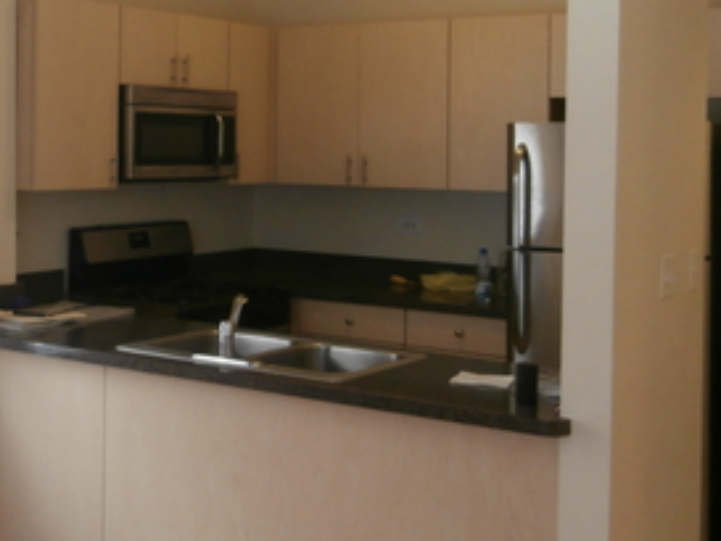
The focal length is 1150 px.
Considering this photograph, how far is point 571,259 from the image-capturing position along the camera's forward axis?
2868 millimetres

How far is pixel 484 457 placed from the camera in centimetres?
304

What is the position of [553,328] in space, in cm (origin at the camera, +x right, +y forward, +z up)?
(63, 393, -18)

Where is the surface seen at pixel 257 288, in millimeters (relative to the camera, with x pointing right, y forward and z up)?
(-467, 5187, -80)

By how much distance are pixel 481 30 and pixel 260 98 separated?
1129 mm

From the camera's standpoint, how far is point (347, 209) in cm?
580

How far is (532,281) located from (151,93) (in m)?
1.78

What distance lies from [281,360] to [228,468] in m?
0.52

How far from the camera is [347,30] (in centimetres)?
524

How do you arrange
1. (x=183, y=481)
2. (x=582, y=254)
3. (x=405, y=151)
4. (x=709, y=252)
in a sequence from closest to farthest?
(x=582, y=254) < (x=183, y=481) < (x=709, y=252) < (x=405, y=151)

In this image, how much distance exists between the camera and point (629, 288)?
2.93m

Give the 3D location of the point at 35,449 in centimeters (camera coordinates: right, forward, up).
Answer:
(-110, 387, -61)

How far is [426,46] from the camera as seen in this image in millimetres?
5045

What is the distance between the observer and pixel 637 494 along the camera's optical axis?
3078 millimetres

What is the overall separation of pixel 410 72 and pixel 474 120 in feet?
1.22

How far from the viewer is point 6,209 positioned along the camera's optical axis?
13.7ft

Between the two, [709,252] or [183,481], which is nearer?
[183,481]

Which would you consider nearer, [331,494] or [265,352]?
[331,494]

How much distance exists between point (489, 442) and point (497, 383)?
24 centimetres

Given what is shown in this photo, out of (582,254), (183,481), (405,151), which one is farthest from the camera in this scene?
(405,151)

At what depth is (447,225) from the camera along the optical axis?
18.2 ft

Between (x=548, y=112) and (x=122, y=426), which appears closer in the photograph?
(x=122, y=426)

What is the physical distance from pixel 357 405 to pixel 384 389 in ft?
0.28
